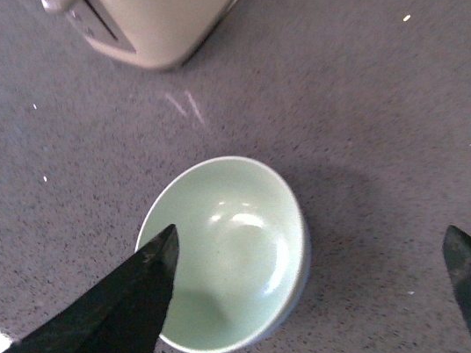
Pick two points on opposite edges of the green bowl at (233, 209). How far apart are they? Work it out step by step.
Real size ~ 12.5 cm
Opposite edges: (201, 163), (250, 343)
Size in the image = sqrt((250 - 201)**2 + (343 - 163)**2) = 187 px
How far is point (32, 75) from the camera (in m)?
0.43
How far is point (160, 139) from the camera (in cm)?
35.6
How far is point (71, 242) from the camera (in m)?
0.33
